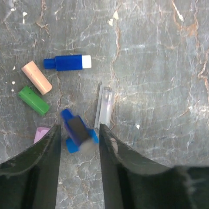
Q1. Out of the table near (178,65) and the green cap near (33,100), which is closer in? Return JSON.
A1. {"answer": "green cap"}

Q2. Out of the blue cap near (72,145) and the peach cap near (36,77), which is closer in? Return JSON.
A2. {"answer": "peach cap"}

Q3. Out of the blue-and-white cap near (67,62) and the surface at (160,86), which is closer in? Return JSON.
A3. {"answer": "blue-and-white cap near (67,62)"}

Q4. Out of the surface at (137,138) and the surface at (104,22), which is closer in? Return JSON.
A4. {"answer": "surface at (104,22)"}

